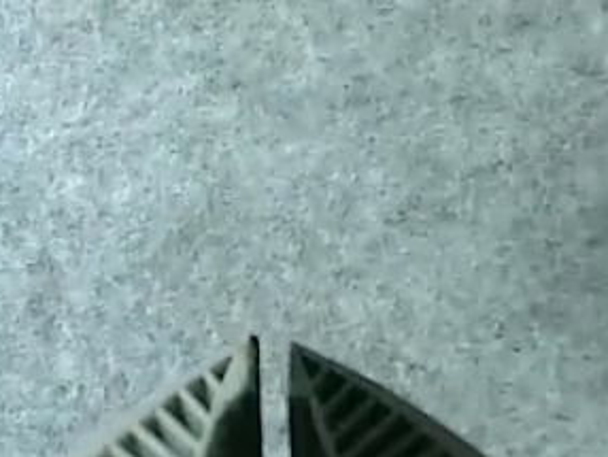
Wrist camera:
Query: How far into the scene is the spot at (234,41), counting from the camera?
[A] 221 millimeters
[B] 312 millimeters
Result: [A]
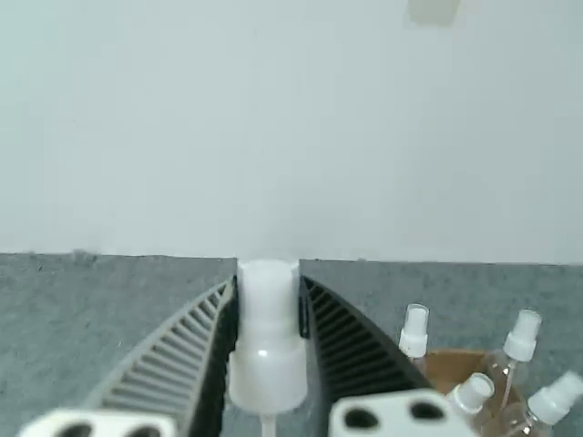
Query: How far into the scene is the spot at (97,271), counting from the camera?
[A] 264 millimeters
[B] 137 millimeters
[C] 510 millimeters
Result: [C]
